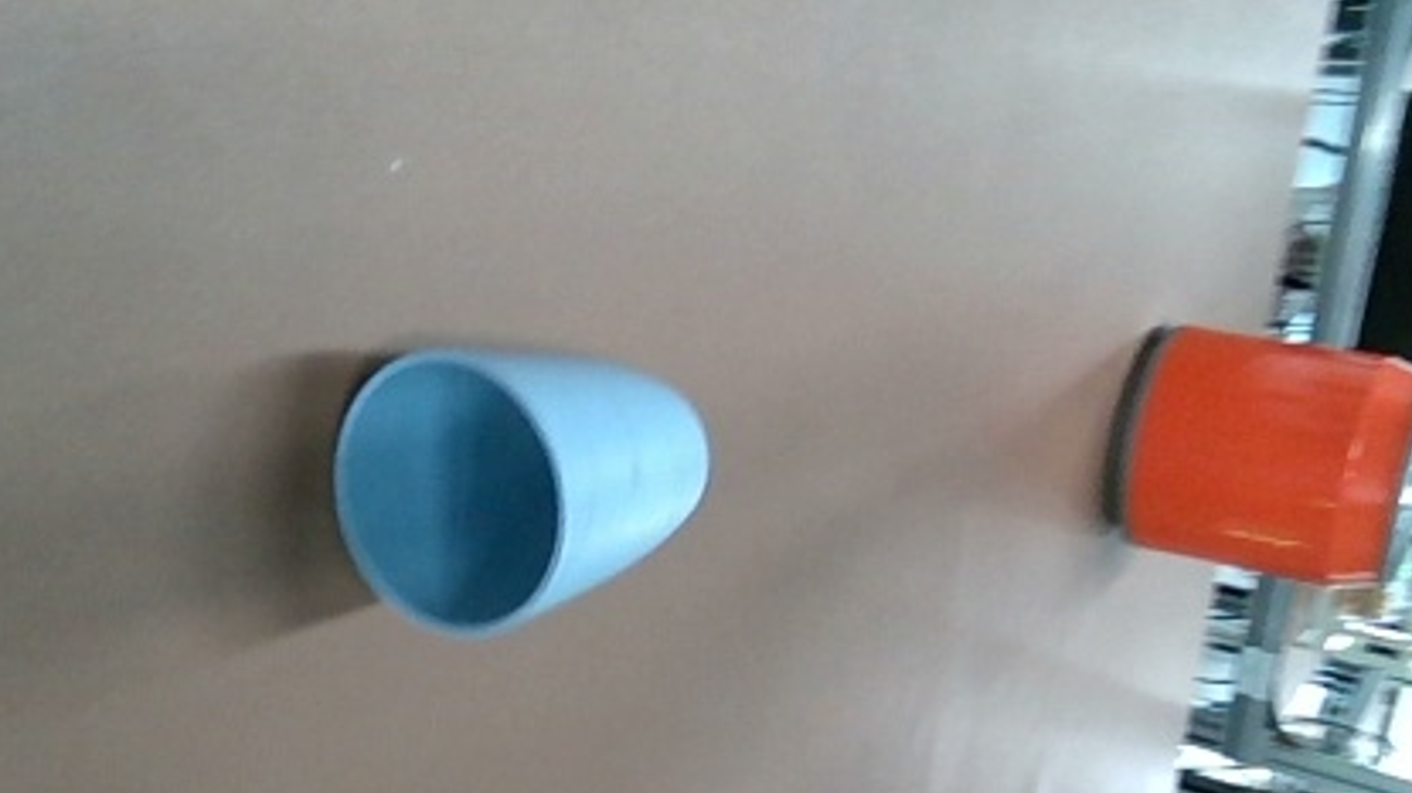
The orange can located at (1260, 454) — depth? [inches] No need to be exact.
37

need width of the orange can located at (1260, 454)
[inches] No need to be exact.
8

